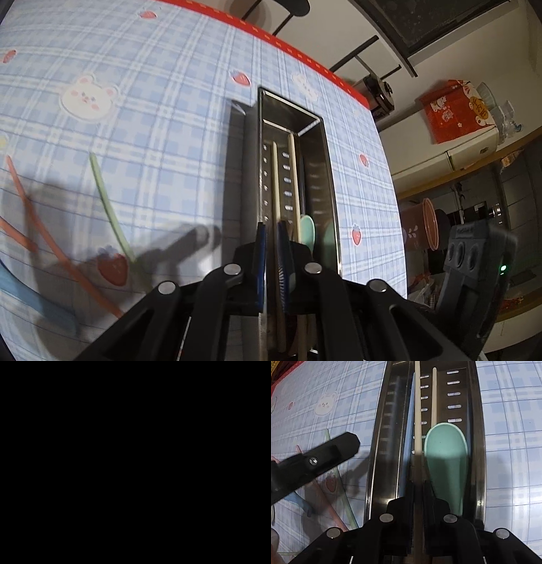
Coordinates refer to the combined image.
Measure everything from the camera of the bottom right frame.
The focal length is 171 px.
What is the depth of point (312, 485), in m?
0.23
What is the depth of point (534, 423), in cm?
13.5
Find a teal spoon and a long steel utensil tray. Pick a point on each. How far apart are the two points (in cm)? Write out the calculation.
Teal spoon: at (446, 457), depth ≈ 13.8 cm
Long steel utensil tray: at (475, 390), depth ≈ 12.7 cm
Gap in the image plane ≈ 5.8 cm
Depth gap = 13.8 − 12.7 = 1.1 cm
Straight-line distance = √(gap in the image plane² + depth gap²) = √(5.8² + 1.1²) = 5.9 cm
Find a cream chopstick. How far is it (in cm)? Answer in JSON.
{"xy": [434, 395], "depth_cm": 18.4}
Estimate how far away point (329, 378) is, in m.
0.31
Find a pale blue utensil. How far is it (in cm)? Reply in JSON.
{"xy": [409, 423], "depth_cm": 18.4}
